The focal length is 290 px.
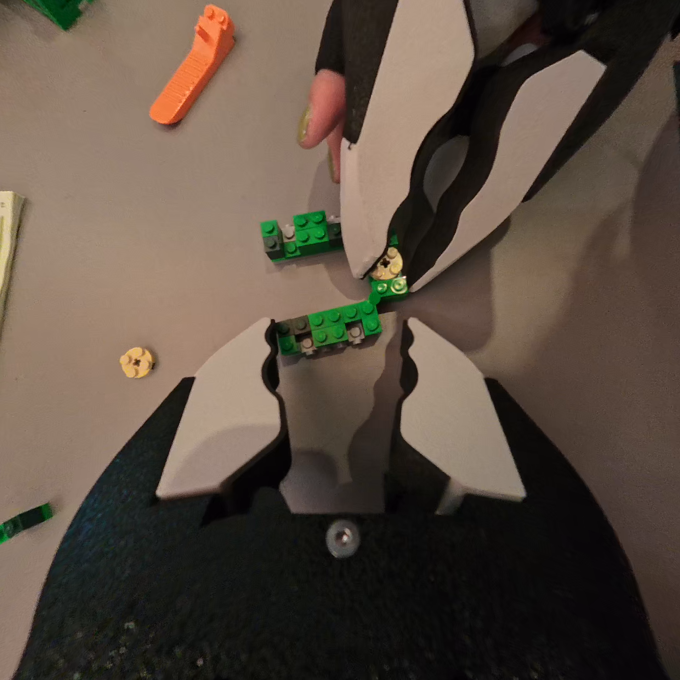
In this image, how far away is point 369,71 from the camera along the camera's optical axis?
80 mm

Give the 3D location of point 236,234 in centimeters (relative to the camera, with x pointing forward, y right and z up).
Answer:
(15.8, -5.8, 5.8)

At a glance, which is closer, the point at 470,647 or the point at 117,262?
the point at 470,647

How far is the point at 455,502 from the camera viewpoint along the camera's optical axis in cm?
6.4

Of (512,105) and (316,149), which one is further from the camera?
(316,149)

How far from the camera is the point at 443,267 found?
125 millimetres

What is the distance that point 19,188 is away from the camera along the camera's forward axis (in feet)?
0.55

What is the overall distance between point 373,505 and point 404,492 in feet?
0.05

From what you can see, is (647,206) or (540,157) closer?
(540,157)

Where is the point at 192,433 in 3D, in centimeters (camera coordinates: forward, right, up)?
(7.2, -3.8, -2.4)

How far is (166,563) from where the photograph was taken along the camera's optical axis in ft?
0.15

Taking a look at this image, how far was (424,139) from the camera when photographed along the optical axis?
94 mm

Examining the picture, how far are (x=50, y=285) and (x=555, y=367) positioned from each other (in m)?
0.27

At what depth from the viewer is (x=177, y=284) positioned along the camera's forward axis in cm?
15.7

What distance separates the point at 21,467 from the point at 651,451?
31.2cm

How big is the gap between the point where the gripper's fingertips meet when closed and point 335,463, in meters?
0.07

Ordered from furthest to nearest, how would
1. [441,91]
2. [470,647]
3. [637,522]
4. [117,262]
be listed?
[117,262] > [637,522] > [441,91] > [470,647]

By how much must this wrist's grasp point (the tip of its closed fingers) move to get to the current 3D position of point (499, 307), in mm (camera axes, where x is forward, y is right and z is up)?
(1, 81, 8)

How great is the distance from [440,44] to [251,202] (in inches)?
4.43

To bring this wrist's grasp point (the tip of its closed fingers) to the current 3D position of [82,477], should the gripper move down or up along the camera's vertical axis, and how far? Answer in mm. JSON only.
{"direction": "down", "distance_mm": 80}

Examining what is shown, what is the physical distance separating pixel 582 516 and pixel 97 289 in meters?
0.22

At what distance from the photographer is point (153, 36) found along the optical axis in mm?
176

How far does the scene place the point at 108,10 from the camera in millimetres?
180

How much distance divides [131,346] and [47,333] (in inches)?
1.96

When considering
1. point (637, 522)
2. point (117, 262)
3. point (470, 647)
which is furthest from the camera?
point (117, 262)

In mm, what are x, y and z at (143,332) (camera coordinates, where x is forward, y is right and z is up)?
(154, -106, 4)

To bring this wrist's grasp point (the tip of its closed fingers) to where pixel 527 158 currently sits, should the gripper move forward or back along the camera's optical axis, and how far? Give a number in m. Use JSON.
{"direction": "back", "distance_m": 0.044}
